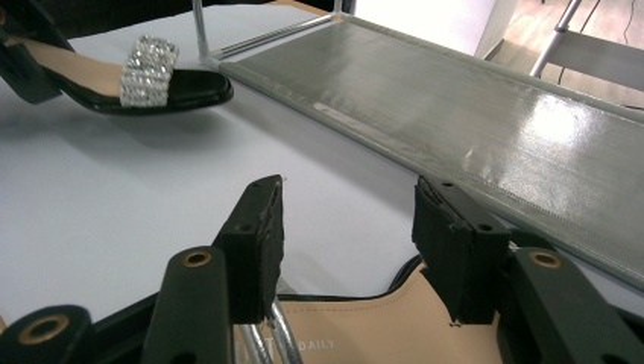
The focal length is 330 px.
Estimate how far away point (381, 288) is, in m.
0.203
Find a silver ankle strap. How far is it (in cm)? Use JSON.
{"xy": [148, 69], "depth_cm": 24.5}
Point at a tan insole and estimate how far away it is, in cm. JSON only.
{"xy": [389, 329], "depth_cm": 15.8}
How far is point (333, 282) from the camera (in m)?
0.204
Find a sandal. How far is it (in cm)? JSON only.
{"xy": [140, 88], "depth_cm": 24.4}
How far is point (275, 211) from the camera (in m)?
0.089
